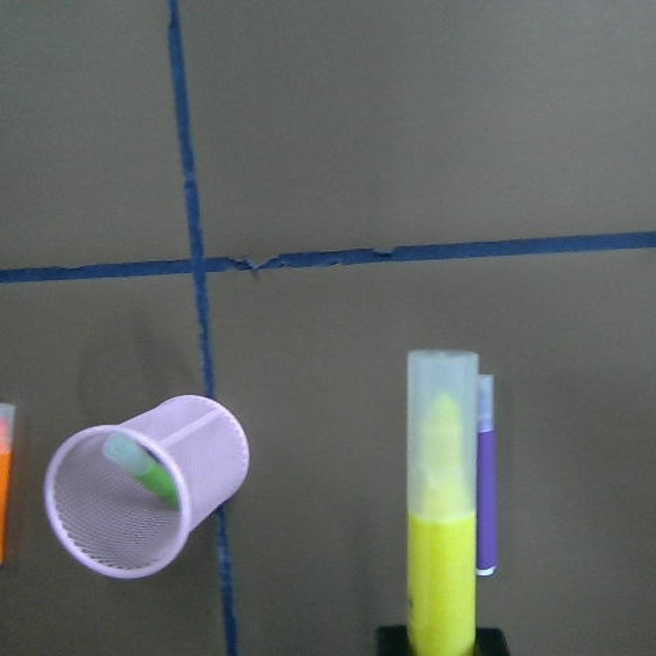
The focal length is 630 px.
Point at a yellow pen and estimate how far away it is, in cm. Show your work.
Location: (442, 376)
Edges: (407, 502), (474, 502)
Size in pixels = 474 - 407 = 67 px
Physical size ≈ 1.4 cm
Distance = focal length * physical size / size in pixels = 630 * 1.4 / 67 = 13.2 cm
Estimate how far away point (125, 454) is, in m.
0.34
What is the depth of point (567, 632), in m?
0.42
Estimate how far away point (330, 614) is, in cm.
45.0
